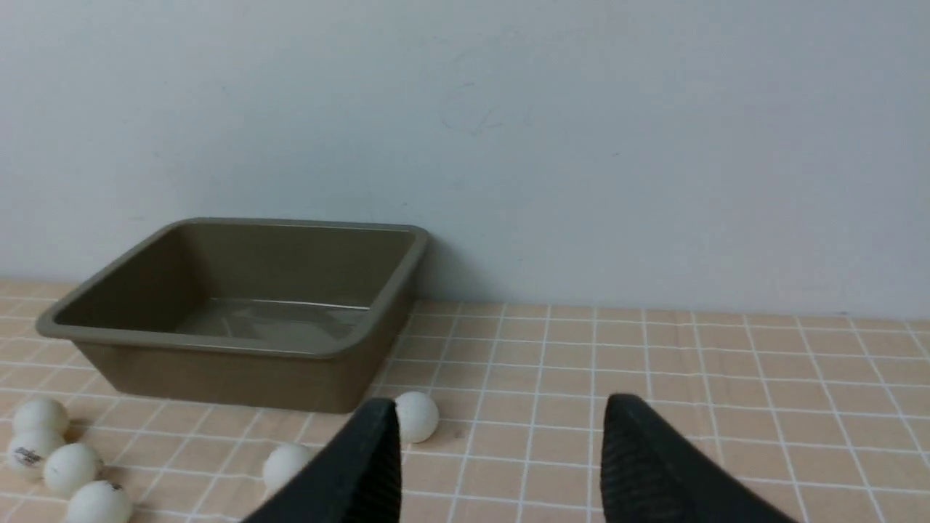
[request] Can u tell how long the box at (232, 377) is
A: 25.6 inches
B: 12.3 inches
[reply] B
[request] Estimate depth: the box at (232, 377).
A: 32.4 inches
B: 21.8 inches
C: 48.1 inches
D: 14.7 inches
[reply] B
[request] The ball at (416, 416) — depth?
A: 20.2 inches
B: 10.1 inches
C: 5.1 inches
[reply] A
